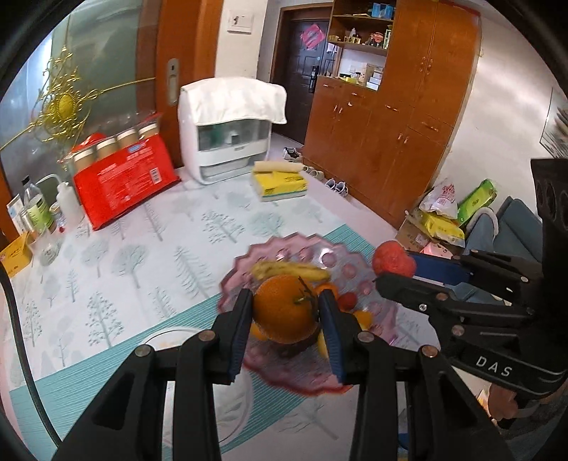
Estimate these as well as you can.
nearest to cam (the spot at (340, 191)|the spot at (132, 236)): spot at (132, 236)
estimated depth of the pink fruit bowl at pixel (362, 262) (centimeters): 37
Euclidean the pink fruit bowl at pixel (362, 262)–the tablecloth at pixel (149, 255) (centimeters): 42
